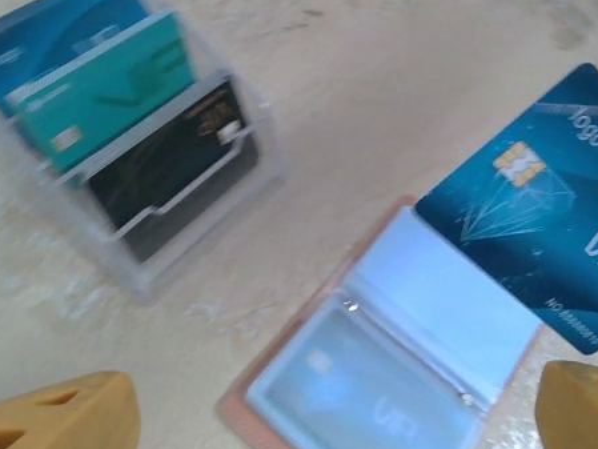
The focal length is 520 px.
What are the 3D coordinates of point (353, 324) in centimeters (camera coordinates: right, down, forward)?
(2.8, 5.0, 26.2)

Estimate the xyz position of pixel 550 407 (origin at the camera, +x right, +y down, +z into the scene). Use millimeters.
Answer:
(43, 31, 88)

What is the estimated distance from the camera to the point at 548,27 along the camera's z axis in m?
0.398

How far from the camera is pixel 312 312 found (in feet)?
0.880

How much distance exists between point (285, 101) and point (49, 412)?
10.52 inches

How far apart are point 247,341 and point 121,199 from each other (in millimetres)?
89

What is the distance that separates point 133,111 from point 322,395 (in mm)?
164

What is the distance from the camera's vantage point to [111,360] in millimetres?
244

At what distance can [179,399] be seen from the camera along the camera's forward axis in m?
0.241

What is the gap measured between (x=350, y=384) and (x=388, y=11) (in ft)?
0.880

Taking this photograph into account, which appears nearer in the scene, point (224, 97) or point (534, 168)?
point (534, 168)

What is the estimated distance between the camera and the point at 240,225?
11.11 inches

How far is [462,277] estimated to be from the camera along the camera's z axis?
0.284m

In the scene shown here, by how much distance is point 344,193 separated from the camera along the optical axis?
0.301m

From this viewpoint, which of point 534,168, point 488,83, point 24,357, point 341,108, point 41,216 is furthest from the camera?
point 488,83

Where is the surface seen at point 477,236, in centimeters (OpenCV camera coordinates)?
(4.8, 0.3, 13.6)

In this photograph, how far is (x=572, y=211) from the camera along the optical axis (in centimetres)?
13.1

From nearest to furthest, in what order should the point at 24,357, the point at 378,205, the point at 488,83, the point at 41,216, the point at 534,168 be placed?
1. the point at 534,168
2. the point at 24,357
3. the point at 41,216
4. the point at 378,205
5. the point at 488,83

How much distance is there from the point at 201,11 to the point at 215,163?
139mm

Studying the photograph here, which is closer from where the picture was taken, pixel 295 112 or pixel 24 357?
pixel 24 357

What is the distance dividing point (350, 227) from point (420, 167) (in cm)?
6.4

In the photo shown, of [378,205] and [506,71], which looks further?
[506,71]

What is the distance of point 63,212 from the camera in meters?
0.269
